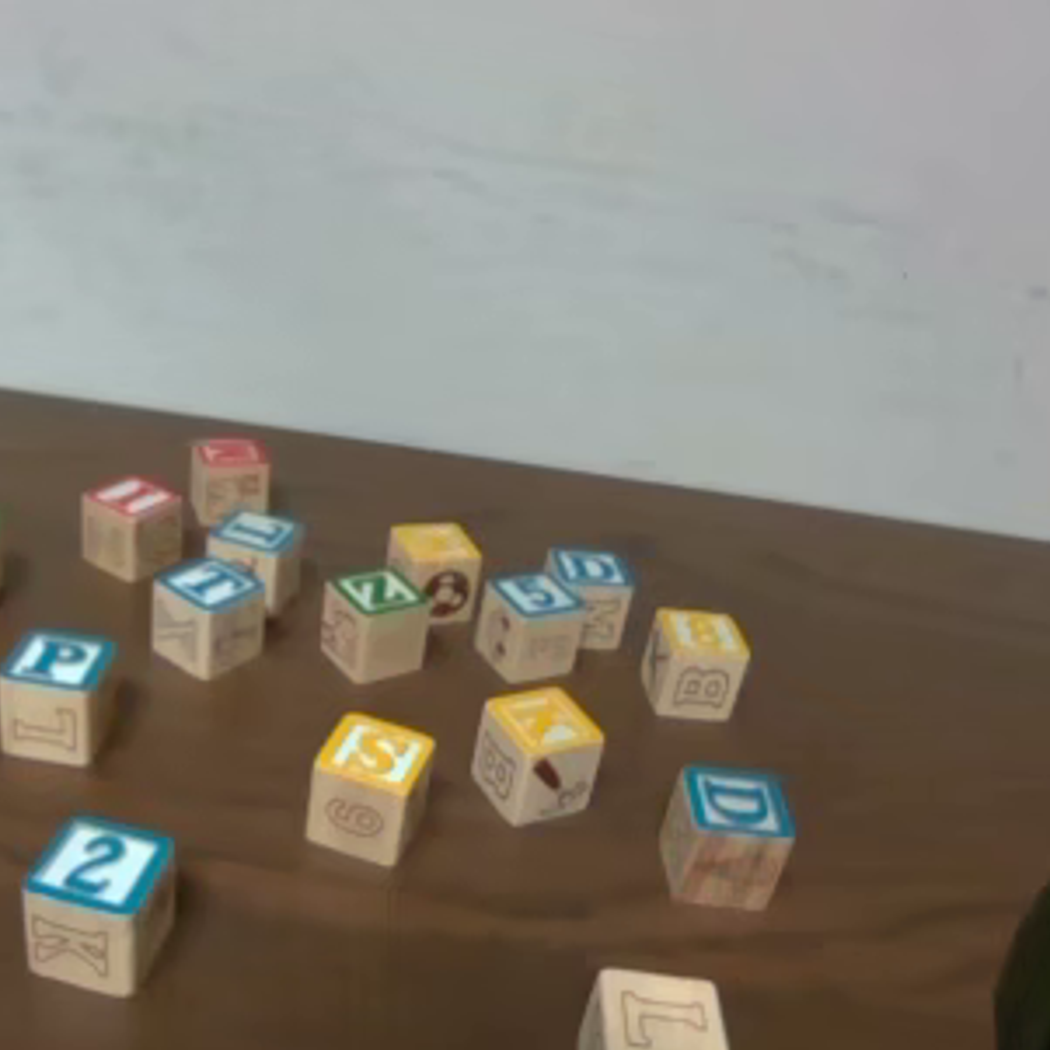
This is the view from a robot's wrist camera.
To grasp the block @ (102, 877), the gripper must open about 4 centimetres.
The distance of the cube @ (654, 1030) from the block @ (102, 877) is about 14 centimetres.
